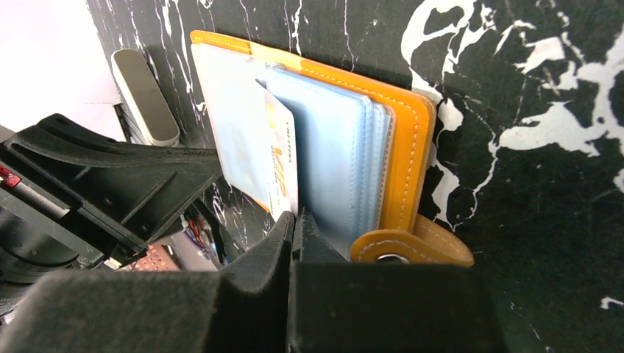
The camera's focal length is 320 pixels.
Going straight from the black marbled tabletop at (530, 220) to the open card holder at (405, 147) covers 3.7 centimetres.
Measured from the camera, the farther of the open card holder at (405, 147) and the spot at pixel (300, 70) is the spot at pixel (300, 70).
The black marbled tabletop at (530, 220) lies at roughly 8.1 centimetres from the camera.
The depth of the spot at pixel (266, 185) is 17.5 centimetres.
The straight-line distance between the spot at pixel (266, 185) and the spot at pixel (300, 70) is 7.2 centimetres.
